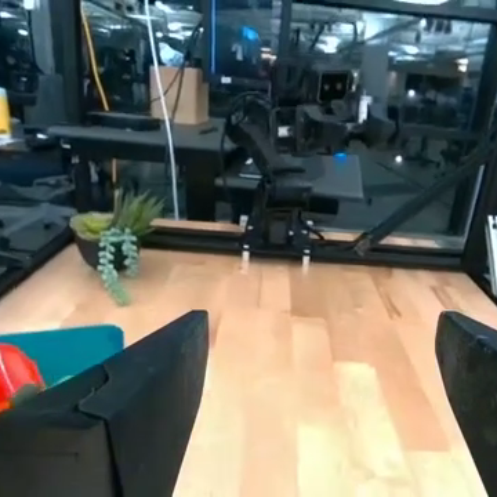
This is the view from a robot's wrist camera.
Which way should you move, and how far in each direction, so you point directly at the red pepper at (x=11, y=370)?
Answer:
Left by 231 millimeters and down by 156 millimeters
fingertips to the red pepper at (x=11, y=370), forward component along the tool axis only?
Answer:
Approximately 207 millimeters
